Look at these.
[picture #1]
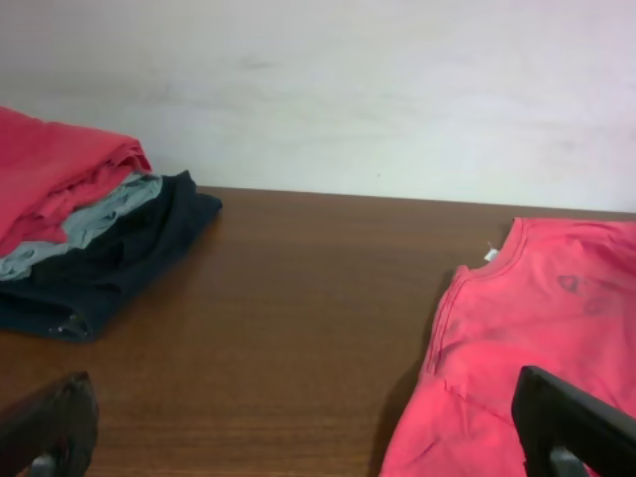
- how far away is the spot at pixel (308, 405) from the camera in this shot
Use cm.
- Approximately 30.4 cm
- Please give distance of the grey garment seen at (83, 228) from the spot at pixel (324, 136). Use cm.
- Approximately 33.3 cm
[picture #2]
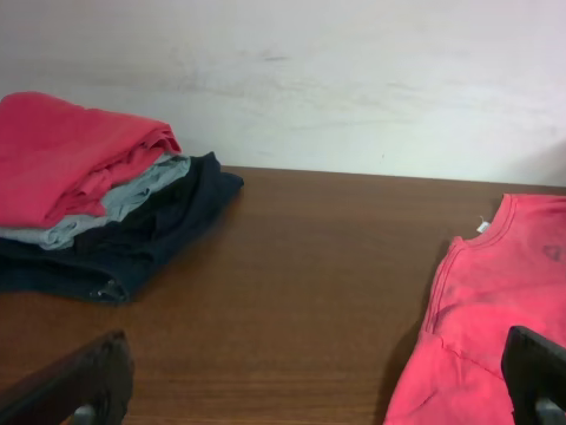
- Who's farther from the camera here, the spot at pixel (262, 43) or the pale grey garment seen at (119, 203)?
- The spot at pixel (262, 43)
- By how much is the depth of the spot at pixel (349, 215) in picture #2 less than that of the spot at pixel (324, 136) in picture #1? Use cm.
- 9.0 cm
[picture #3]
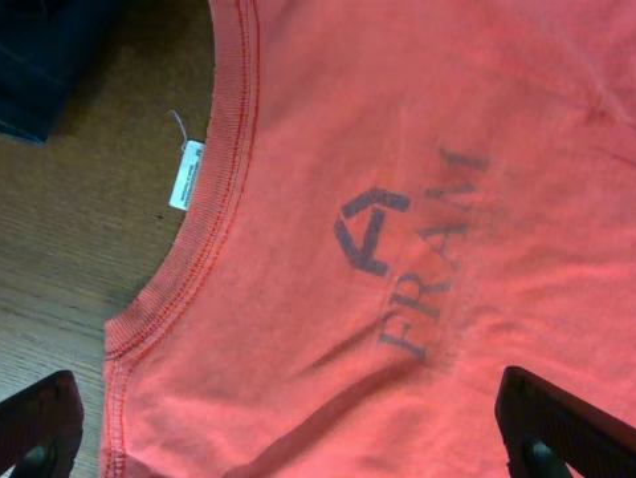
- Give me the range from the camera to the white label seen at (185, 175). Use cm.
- Approximately 20.0 cm
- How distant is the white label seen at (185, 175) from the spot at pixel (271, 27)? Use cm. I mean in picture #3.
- Approximately 7.9 cm
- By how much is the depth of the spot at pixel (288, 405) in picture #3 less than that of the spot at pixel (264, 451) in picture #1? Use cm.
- 6.9 cm
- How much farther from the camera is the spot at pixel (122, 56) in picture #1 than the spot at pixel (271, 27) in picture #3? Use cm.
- 33.8 cm
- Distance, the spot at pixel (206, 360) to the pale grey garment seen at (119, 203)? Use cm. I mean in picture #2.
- Approximately 19.8 cm
